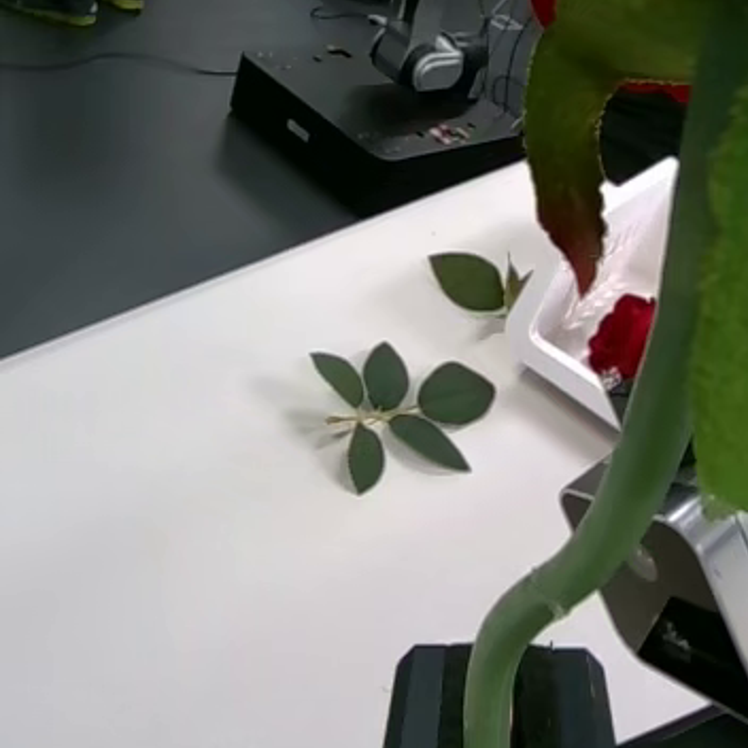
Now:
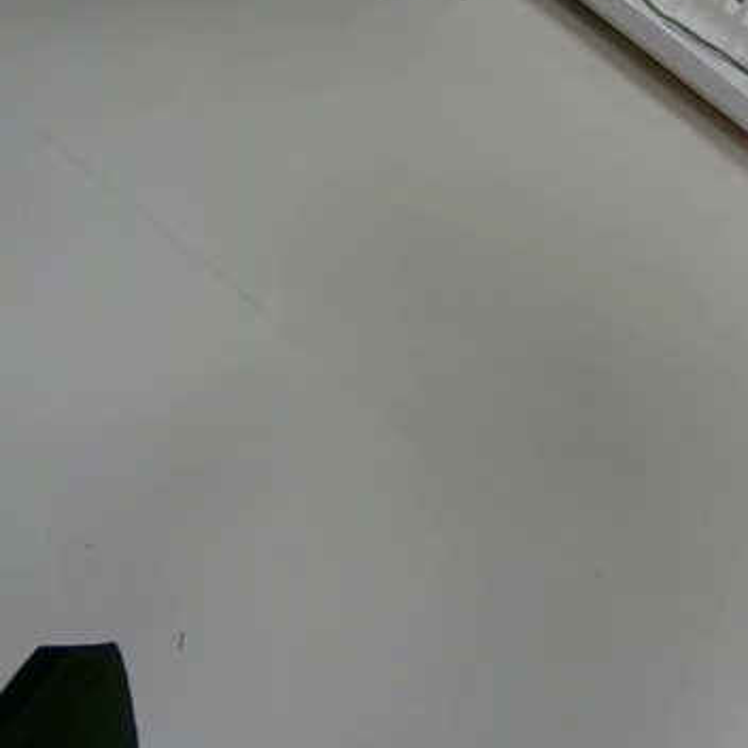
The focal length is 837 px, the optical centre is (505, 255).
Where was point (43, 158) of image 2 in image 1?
out of view
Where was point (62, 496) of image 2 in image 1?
out of view
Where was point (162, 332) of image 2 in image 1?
out of view
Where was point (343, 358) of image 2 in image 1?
out of view
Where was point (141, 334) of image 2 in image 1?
out of view
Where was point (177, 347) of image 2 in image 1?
out of view
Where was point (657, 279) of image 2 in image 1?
out of view
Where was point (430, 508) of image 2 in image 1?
out of view
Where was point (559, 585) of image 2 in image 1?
out of view
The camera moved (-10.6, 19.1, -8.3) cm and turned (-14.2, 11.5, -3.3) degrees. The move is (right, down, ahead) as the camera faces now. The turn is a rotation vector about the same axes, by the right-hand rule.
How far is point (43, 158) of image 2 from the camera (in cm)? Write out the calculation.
Same point in image 1: out of view, so can't triangulate
Depth by eye ≈ 31.7 cm
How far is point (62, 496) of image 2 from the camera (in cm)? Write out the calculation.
Same point in image 1: out of view, so can't triangulate
Depth by eye ≈ 24.1 cm
